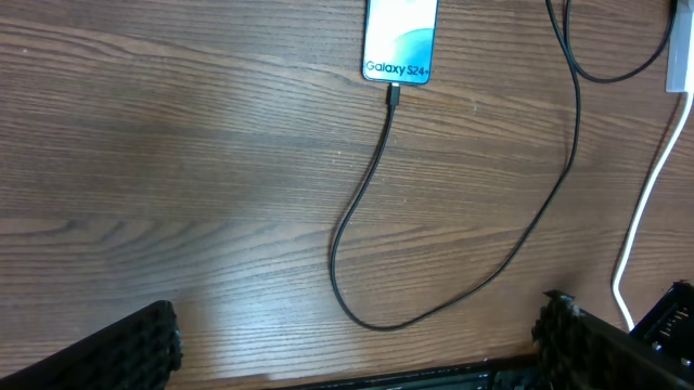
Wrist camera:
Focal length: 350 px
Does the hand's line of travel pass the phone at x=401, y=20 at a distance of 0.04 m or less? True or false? False
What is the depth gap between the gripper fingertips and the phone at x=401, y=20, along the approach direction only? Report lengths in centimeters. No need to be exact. 32 cm
